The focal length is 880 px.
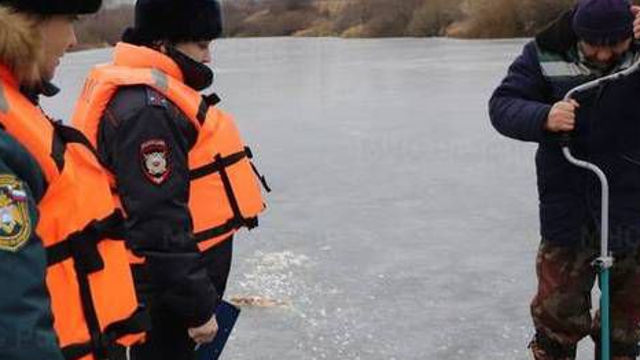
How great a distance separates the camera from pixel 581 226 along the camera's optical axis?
3620mm

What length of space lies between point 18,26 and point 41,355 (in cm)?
60

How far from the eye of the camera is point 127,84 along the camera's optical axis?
8.55 feet

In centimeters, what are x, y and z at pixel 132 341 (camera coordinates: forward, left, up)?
(177, 38, -33)

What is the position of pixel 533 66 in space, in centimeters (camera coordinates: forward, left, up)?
(374, -89, 47)

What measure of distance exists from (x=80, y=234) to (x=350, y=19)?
6562 centimetres

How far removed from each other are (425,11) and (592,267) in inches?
2017

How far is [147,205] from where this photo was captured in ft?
8.22

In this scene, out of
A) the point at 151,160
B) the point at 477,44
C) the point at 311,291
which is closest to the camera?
the point at 151,160

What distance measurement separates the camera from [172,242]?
8.28 ft

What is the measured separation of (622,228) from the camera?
144 inches

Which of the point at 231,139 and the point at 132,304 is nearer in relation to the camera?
the point at 132,304

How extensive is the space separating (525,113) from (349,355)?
1.70 metres

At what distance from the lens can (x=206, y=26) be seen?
2873mm

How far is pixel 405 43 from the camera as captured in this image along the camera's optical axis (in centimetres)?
4378

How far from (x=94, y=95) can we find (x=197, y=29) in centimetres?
41

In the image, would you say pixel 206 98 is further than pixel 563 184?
No

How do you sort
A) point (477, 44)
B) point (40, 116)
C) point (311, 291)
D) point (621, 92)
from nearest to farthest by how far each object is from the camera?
point (40, 116) → point (621, 92) → point (311, 291) → point (477, 44)

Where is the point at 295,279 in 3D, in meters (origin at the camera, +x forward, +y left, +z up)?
(5.79, 0.16, -0.66)

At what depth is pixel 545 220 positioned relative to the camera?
370 cm

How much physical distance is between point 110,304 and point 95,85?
1.19m

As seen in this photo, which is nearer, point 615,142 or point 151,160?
point 151,160

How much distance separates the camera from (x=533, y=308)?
12.4 ft
